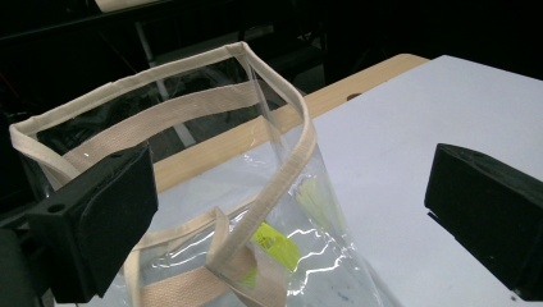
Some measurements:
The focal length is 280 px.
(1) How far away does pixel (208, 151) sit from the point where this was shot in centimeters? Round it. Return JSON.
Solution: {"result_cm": 45}
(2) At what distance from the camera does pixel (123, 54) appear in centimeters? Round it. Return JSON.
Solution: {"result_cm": 140}
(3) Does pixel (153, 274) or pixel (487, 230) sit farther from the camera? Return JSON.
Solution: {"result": "pixel (153, 274)"}
